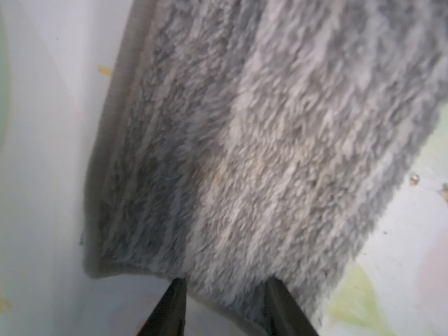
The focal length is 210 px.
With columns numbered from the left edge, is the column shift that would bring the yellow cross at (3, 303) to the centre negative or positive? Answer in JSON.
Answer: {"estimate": "positive"}
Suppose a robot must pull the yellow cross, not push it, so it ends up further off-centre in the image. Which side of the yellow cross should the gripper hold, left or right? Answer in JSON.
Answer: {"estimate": "left"}
